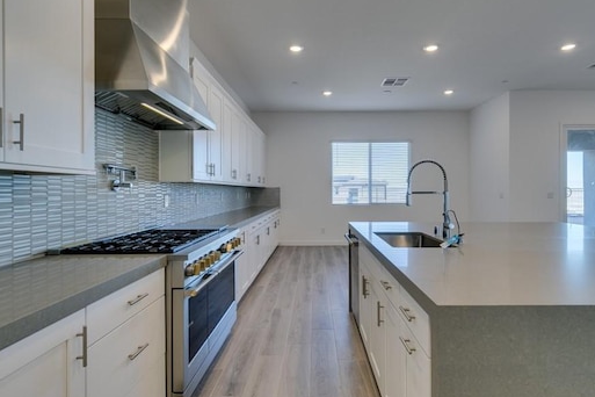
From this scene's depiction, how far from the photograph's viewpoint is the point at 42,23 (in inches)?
50.0

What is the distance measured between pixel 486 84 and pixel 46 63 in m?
5.55

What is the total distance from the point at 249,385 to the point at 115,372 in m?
1.01

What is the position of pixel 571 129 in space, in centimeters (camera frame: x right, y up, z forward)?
(465, 117, 528)

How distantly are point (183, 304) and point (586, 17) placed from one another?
13.8ft

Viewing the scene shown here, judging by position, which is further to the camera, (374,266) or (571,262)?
(374,266)

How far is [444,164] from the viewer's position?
6.92 meters

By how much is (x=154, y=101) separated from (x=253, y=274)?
2.67m

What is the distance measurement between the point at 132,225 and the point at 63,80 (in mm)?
1324

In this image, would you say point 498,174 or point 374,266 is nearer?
point 374,266

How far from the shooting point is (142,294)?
1.58 metres

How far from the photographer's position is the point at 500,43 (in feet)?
11.5

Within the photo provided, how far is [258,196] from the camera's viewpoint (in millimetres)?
6995

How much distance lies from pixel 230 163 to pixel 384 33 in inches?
87.5

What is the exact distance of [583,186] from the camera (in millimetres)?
5327

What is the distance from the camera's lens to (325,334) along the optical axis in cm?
281

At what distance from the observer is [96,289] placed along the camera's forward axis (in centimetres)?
123

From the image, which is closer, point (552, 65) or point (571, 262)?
point (571, 262)

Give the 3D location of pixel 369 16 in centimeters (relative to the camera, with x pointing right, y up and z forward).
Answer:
(68, 170, 298)

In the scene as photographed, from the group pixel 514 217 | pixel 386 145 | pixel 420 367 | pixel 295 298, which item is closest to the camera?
pixel 420 367

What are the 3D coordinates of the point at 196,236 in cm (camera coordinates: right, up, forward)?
(-68, -25, 229)

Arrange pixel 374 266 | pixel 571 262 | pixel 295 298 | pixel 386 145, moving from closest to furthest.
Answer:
pixel 571 262 < pixel 374 266 < pixel 295 298 < pixel 386 145

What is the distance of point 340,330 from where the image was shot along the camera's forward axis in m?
2.90
